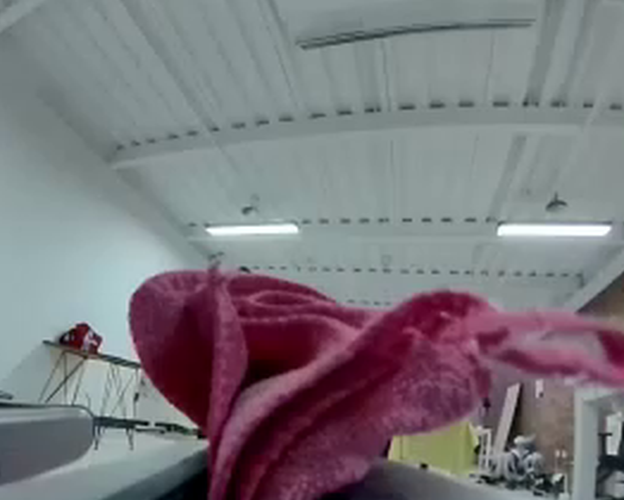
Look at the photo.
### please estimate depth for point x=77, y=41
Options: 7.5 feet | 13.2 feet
7.5 feet

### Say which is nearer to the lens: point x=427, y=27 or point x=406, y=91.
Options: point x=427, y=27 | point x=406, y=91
point x=427, y=27

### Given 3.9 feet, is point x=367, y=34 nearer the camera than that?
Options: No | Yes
No

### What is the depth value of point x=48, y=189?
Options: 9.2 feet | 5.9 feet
9.2 feet

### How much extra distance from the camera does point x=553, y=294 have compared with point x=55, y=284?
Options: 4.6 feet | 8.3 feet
8.3 feet

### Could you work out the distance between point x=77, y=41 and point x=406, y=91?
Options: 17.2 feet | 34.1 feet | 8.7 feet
8.7 feet

